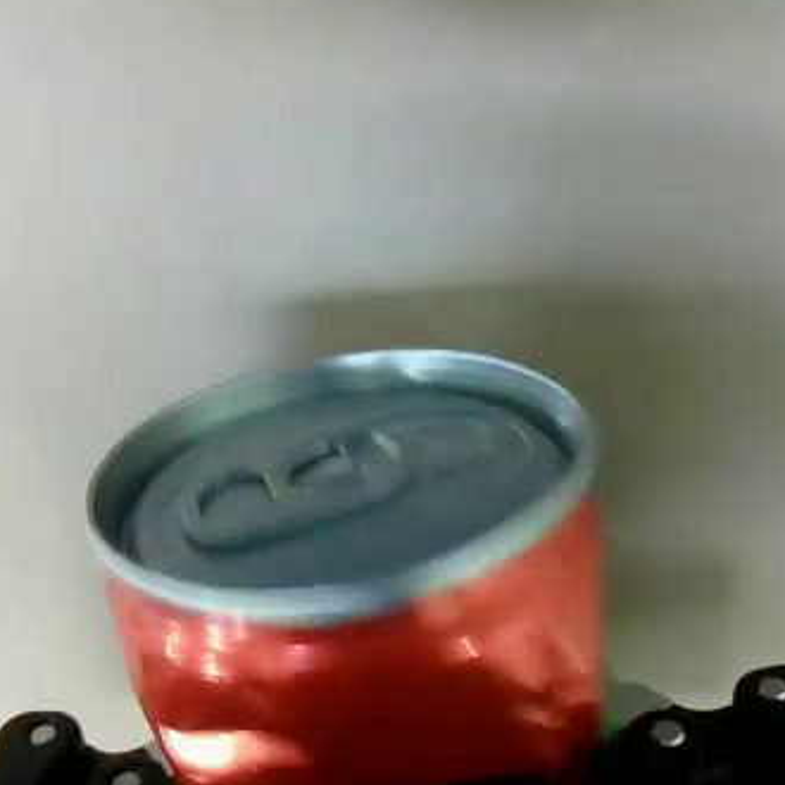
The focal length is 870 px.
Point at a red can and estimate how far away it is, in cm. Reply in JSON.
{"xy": [350, 545], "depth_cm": 9.4}
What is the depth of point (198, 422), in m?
0.116
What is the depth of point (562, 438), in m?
0.107
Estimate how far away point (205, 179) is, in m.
0.114
